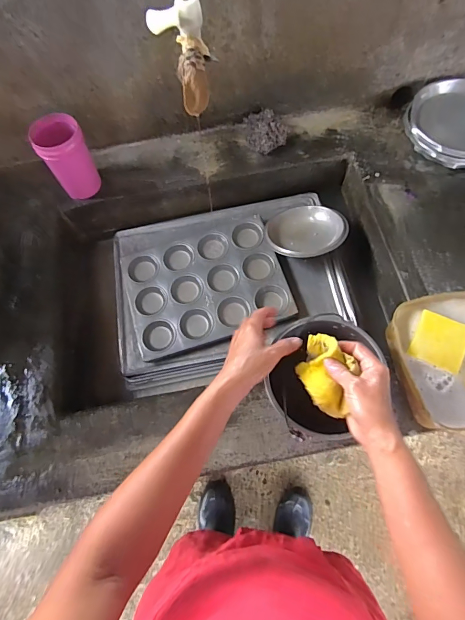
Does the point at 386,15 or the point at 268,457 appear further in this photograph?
the point at 386,15

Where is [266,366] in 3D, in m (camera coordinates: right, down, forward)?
(0.039, 0.065, 0.433)

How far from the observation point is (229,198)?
836mm

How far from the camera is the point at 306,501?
3.719 ft

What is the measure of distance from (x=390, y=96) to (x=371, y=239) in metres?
0.342

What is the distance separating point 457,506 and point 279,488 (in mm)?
543

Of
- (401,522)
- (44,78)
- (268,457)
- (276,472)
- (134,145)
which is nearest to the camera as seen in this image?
(401,522)

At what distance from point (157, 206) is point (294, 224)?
30.4 cm

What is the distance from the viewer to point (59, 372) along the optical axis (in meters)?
0.646

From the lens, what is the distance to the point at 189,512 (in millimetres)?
1171

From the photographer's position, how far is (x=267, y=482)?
1186mm

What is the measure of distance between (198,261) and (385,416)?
0.491 metres

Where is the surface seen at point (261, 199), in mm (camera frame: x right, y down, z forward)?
(65, -248, 843)

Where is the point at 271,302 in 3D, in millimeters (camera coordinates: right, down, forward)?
(77, -15, 745)

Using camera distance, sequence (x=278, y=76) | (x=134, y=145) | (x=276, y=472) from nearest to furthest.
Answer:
(x=278, y=76), (x=134, y=145), (x=276, y=472)

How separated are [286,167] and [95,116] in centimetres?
39.6

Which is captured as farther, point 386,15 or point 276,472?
point 276,472

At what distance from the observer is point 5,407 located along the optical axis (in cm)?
62.6

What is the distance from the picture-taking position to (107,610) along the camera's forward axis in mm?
305

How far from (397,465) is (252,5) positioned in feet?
2.354

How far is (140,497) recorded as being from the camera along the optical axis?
0.357m

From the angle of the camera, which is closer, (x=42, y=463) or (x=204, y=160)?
(x=42, y=463)

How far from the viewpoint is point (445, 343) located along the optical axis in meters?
0.570
